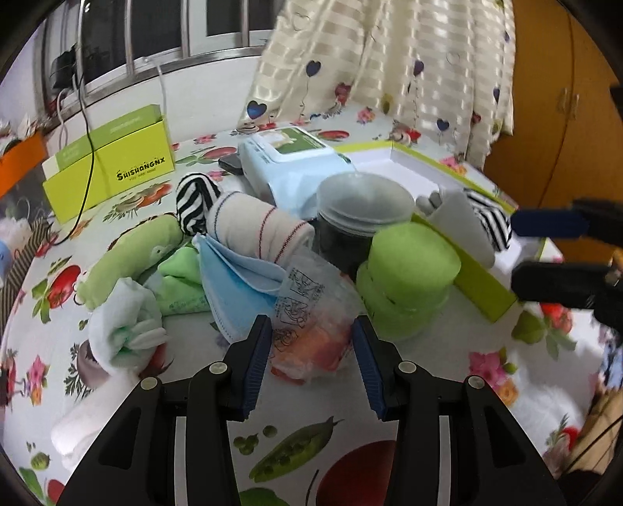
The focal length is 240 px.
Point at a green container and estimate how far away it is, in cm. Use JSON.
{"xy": [392, 322], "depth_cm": 12.3}
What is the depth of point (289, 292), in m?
0.12
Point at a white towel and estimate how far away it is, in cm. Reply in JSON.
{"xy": [252, 227], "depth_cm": 15.2}
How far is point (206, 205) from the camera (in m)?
0.17
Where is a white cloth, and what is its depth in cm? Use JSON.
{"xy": [126, 331], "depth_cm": 10.4}
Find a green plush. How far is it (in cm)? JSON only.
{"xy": [146, 245], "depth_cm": 15.6}
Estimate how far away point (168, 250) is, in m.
0.18
